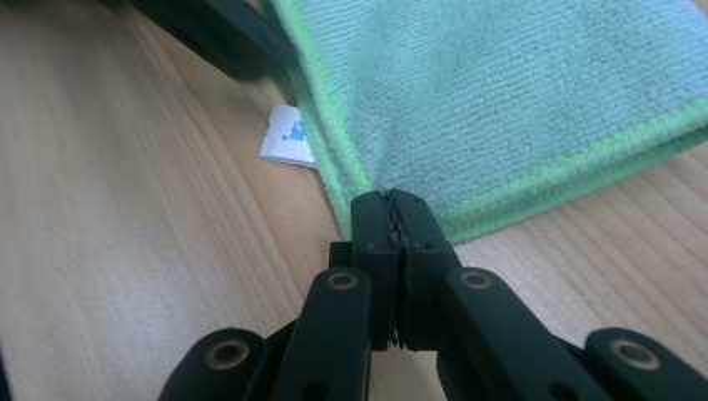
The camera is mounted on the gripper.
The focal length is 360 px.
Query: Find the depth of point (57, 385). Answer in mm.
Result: Roughly 107 mm
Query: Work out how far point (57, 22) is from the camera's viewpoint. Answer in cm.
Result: Roughly 16.2 cm
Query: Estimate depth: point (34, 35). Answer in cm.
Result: Roughly 16.0 cm
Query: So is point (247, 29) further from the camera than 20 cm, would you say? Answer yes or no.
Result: No
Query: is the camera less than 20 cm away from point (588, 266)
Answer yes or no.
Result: Yes
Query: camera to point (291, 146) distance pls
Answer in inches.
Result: Roughly 5.0 in
